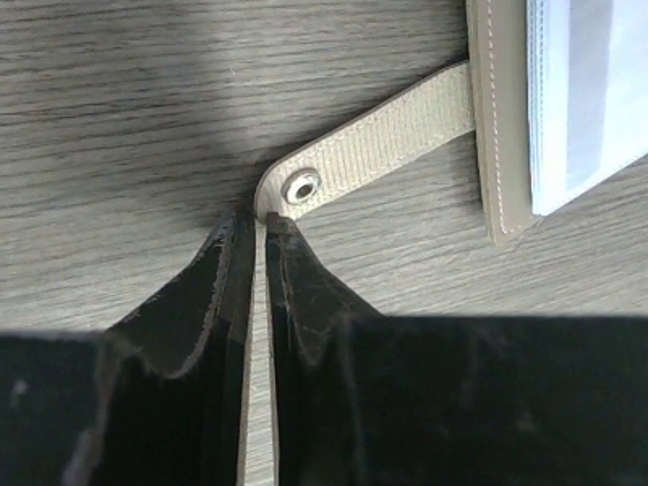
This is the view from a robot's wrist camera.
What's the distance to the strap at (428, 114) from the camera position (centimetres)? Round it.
The z-distance from the camera to the strap at (428, 114) is 16cm.

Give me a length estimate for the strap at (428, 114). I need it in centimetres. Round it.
Physically, the strap at (428, 114) is about 6cm in length.

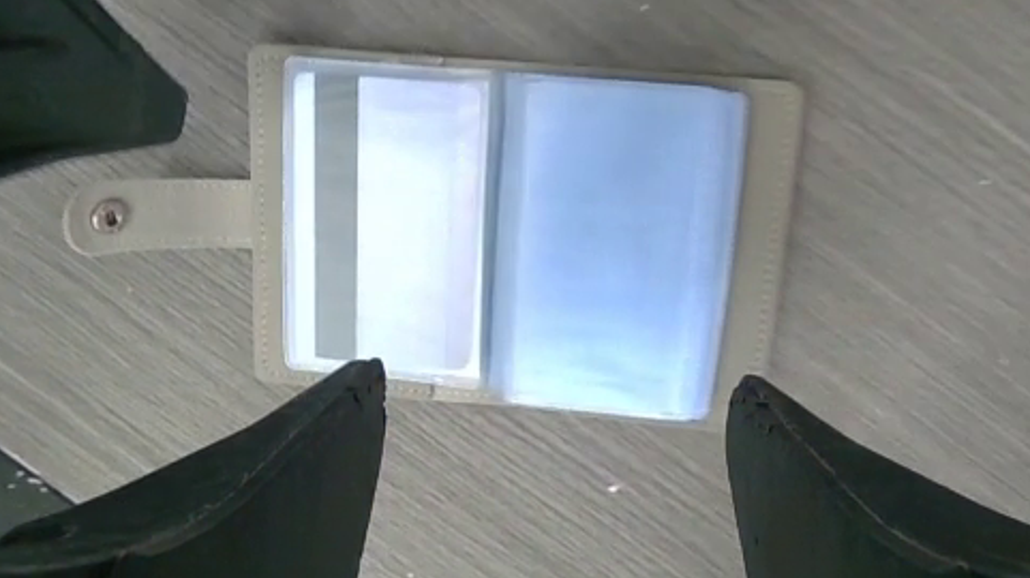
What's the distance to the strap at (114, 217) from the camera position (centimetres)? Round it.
The z-distance from the camera to the strap at (114, 217) is 24cm.

